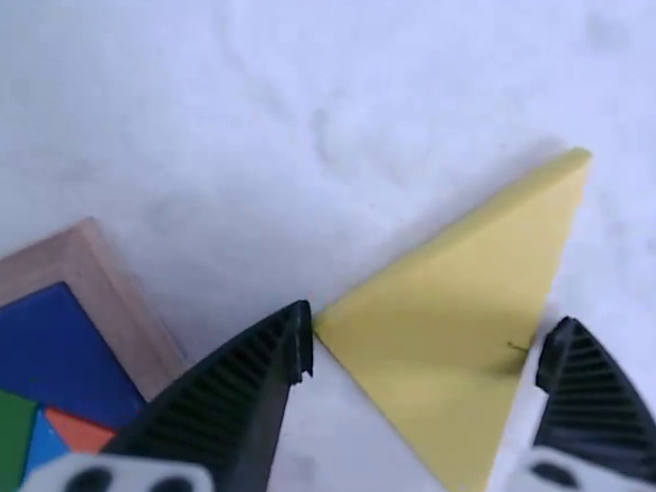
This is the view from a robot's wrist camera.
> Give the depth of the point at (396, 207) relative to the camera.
4.2 inches.
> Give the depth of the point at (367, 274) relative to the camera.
4.5 inches.
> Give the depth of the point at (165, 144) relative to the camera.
4.2 inches.
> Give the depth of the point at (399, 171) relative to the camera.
4.0 inches.
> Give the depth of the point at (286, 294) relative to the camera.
4.6 inches.
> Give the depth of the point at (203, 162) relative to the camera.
4.2 inches.
